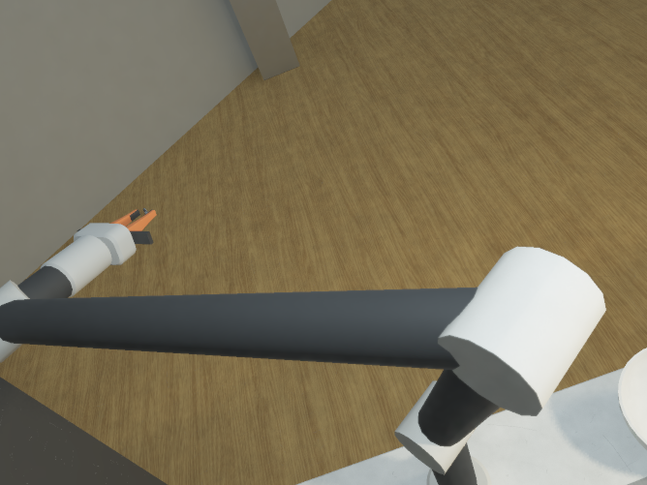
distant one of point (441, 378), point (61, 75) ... point (61, 75)
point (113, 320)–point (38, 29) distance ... 237 cm
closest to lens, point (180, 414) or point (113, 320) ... point (113, 320)
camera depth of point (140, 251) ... 243 cm
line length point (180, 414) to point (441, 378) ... 160 cm
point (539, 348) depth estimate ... 23 cm
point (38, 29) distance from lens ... 229 cm
